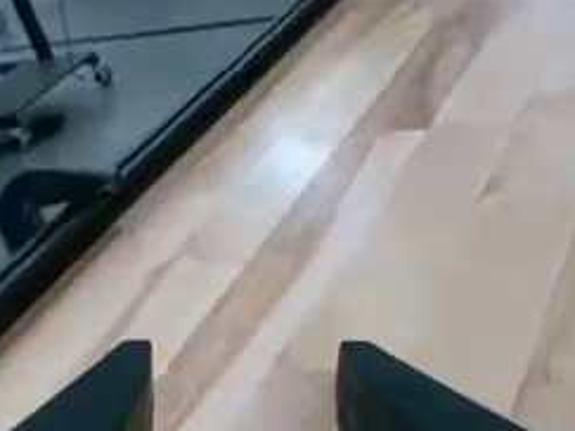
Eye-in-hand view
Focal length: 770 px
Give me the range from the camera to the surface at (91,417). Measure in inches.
3.0

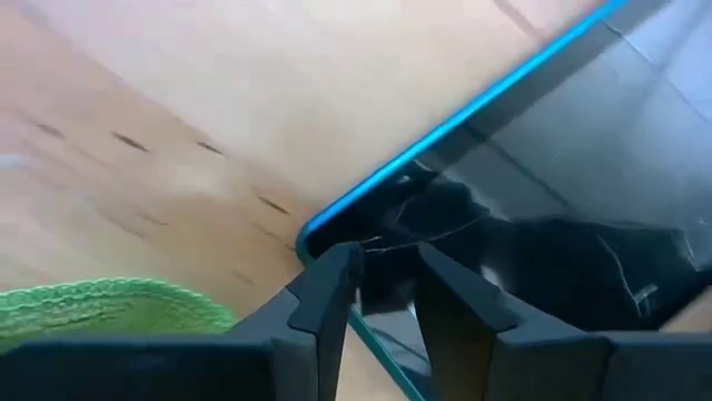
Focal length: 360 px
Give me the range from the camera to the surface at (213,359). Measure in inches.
1.4

